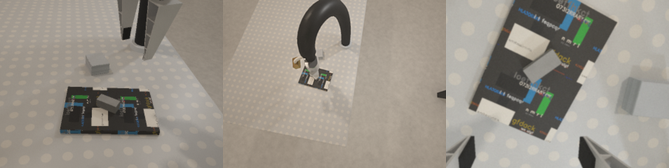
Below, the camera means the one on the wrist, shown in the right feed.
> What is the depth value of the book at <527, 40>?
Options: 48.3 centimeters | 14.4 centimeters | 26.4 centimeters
26.4 centimeters
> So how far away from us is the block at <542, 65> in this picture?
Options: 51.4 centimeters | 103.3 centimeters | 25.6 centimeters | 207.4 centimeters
25.6 centimeters
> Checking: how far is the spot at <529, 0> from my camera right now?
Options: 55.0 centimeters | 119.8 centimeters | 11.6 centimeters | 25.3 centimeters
25.3 centimeters
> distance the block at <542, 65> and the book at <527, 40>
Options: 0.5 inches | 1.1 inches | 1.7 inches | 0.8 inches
1.7 inches
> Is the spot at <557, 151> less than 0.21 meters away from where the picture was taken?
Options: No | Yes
No
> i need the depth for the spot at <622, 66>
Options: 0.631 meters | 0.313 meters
0.313 meters
